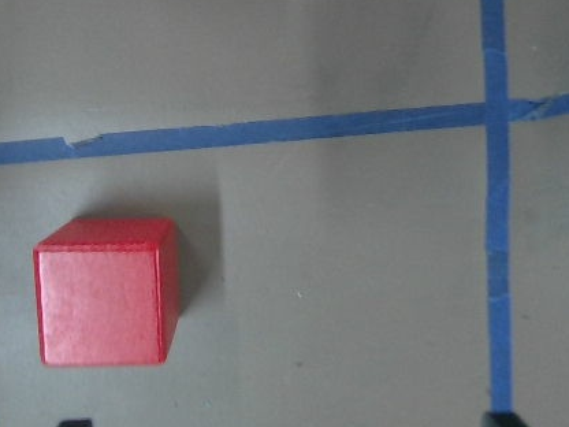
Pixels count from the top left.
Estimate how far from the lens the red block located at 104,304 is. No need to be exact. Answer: 236 millimetres
